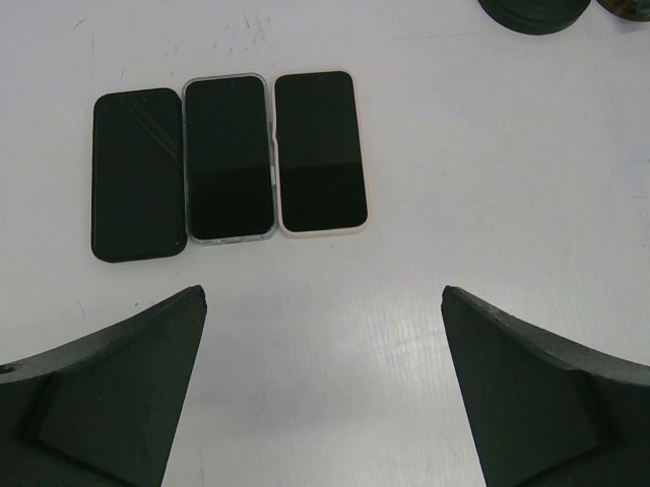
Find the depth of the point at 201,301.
The point at 201,301 sits about 0.147 m away.
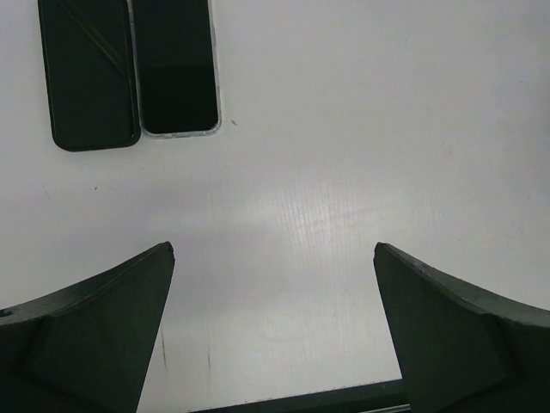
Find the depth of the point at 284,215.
The point at 284,215 sits about 0.331 m away.
